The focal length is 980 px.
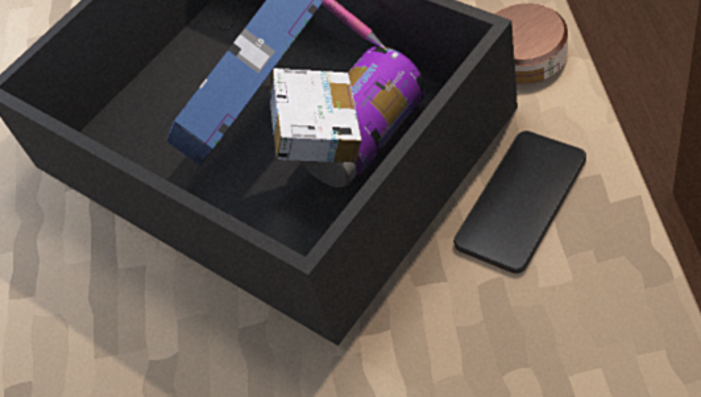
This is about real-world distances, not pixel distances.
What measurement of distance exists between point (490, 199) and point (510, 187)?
0.86 inches

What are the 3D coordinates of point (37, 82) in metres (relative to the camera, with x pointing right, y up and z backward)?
(-0.308, 0.114, -0.969)

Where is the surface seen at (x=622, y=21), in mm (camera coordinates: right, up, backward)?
(614, 398, -2200)

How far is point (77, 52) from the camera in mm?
994

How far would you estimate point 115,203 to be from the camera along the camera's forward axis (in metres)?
0.944

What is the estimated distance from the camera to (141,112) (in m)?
1.044

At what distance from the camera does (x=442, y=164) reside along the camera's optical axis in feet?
2.846

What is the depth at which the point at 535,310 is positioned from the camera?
0.830 metres

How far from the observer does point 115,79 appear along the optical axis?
1054mm

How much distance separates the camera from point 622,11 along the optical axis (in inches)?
87.35

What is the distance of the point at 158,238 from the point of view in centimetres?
94.1

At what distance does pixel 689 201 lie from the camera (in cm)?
181.4

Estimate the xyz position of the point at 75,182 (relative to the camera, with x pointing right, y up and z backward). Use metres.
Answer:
(-0.272, 0.016, -0.976)

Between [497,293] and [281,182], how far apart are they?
243 mm
